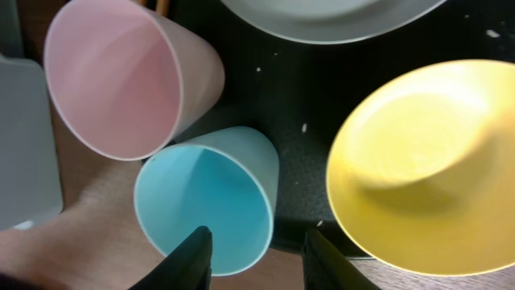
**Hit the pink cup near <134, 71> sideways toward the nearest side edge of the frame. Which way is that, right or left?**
Left.

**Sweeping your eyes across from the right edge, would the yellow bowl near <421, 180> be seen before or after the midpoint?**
Before.

